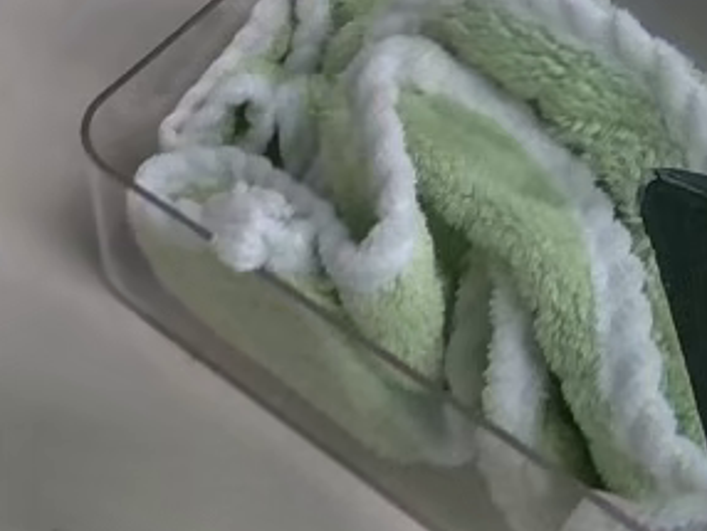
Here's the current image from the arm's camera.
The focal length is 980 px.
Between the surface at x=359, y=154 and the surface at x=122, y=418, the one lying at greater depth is the surface at x=122, y=418.
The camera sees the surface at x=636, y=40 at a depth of 18 centimetres.
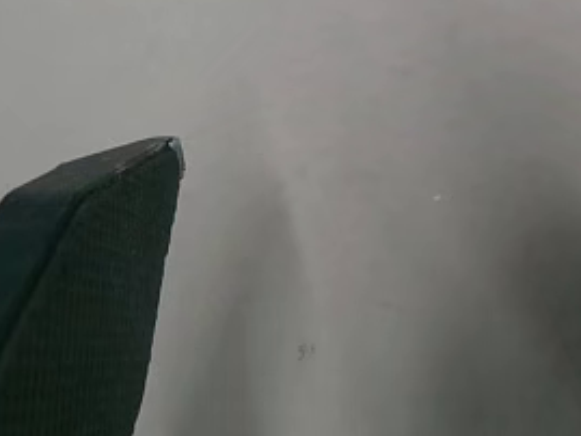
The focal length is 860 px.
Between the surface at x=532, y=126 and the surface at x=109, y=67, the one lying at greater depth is the surface at x=109, y=67.
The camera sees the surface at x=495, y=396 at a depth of 12 centimetres.
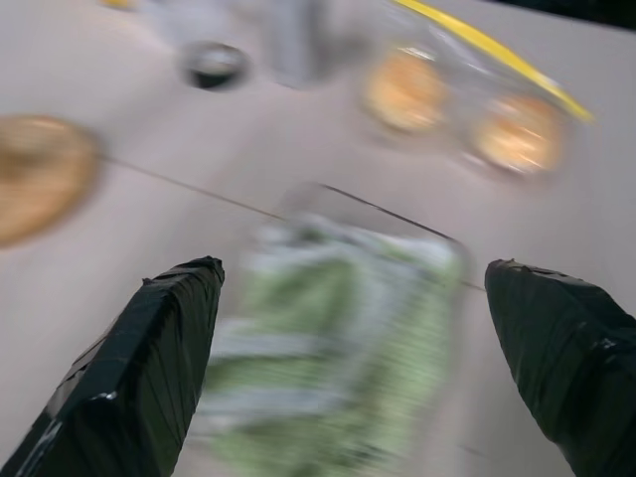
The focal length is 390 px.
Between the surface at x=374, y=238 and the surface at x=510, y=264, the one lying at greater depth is the surface at x=374, y=238.
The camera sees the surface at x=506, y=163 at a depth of 31 centimetres.
